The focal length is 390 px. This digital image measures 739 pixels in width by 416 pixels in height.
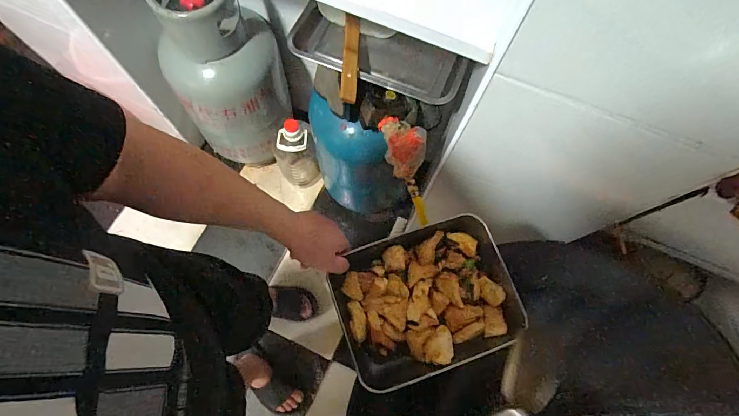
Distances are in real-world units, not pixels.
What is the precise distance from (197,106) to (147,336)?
36.39 inches

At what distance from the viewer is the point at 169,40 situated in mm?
912

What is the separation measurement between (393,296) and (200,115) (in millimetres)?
839

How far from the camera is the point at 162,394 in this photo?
0.287m

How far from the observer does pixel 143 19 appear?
3.155 ft

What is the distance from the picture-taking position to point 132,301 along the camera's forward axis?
0.273 metres

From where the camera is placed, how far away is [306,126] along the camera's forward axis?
4.058 feet

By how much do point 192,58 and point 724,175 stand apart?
1059mm

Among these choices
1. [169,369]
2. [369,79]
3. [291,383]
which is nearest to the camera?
[169,369]

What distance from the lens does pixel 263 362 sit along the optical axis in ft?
3.775

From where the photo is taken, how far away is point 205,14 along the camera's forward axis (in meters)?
0.842

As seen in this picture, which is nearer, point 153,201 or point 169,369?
point 169,369

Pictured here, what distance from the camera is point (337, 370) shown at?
1.202 meters

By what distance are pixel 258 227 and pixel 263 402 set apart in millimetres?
873

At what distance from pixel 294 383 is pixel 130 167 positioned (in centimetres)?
98.4

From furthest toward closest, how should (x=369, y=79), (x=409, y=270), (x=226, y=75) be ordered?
(x=226, y=75), (x=369, y=79), (x=409, y=270)

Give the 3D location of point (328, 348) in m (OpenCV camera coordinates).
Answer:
(-0.128, 0.442, 1.218)

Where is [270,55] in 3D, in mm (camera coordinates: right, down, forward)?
(-266, -409, 1043)

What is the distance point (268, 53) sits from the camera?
1.034m

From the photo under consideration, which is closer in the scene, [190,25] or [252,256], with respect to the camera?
[190,25]

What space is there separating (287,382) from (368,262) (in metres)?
0.772

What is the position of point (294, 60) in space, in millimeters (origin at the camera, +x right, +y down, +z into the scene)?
(-208, -406, 1070)

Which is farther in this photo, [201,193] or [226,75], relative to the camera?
[226,75]
